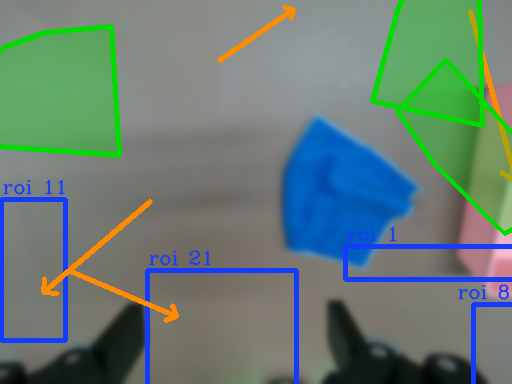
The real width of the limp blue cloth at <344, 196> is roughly 22.0 cm.
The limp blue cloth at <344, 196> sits 52.7 cm from the camera.
